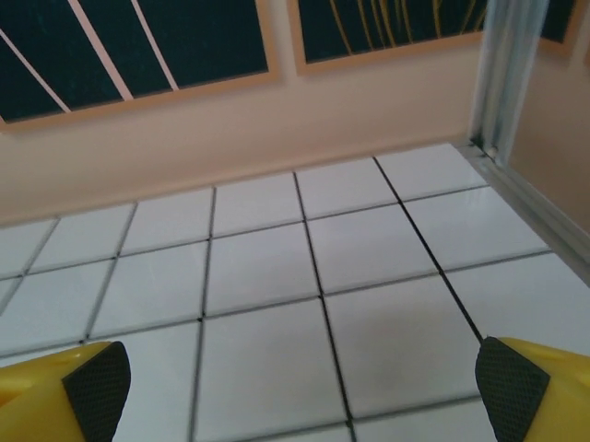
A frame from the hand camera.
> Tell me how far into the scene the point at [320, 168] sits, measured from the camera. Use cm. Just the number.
45.1
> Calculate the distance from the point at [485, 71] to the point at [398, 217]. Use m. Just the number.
0.232
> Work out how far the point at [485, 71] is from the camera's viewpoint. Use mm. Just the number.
435
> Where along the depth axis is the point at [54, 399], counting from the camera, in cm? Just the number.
6.8
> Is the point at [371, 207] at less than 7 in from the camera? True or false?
False
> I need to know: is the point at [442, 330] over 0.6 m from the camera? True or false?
False
